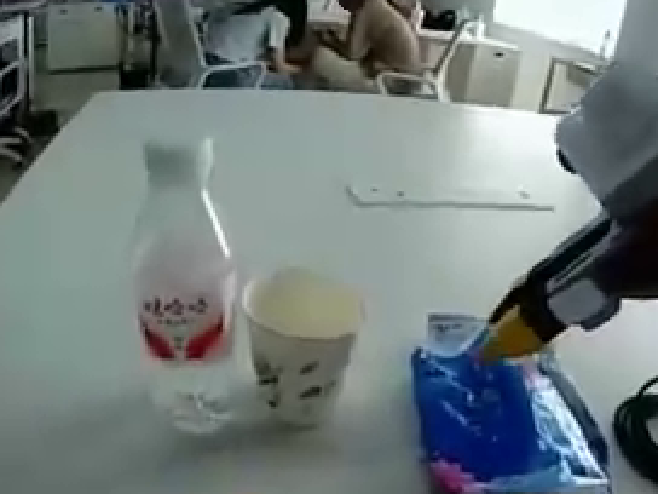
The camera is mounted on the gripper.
If the blue crinkly tissue pack is to end up where the paper cup is now, must it go right or left in the camera view?
Answer: Left
If the blue crinkly tissue pack were nudged slightly to the left in the image, would the gap between it and the paper cup in the photo shrink?
Answer: Yes
